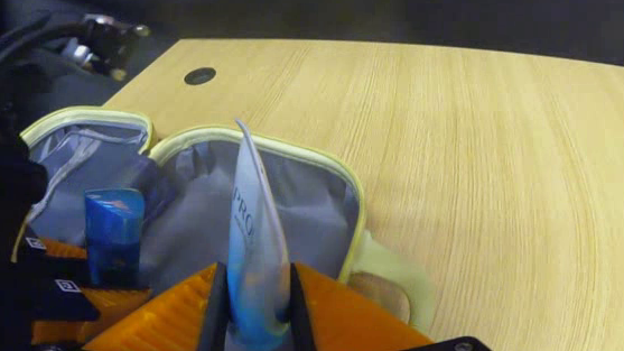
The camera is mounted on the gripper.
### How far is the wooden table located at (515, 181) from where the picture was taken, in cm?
36.1 cm

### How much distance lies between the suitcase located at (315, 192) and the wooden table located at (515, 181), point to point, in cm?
22.9 cm

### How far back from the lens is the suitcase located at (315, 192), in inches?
13.2 in

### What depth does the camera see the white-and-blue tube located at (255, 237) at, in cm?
12.0 cm

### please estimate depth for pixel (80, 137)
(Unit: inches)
16.6 in

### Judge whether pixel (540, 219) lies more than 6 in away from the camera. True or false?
true

